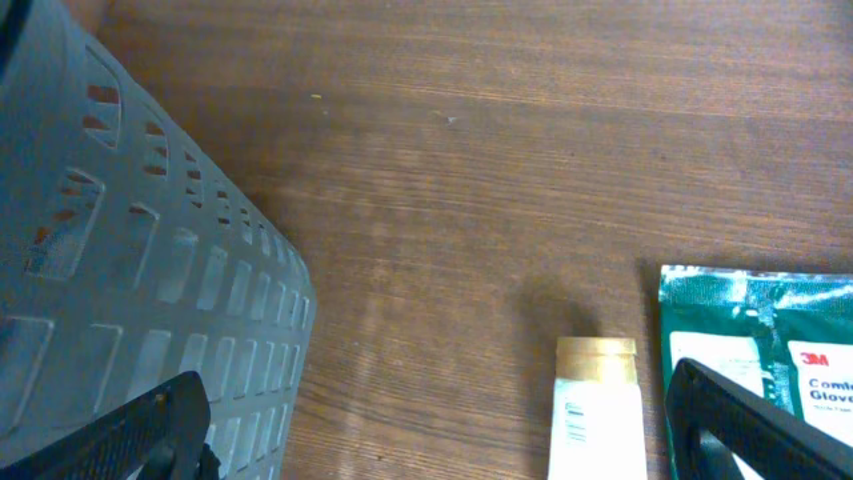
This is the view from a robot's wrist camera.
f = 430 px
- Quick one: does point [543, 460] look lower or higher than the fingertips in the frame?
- Lower
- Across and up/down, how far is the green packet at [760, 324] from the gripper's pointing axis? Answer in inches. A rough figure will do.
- 9 in right, 4 in down
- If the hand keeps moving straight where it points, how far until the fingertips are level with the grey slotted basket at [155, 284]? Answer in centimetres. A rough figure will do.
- Around 5 cm
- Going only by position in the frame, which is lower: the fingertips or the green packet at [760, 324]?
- The fingertips
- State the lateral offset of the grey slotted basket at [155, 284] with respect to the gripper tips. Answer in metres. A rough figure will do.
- 0.09 m left
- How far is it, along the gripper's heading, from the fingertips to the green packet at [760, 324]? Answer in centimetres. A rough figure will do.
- Around 16 cm
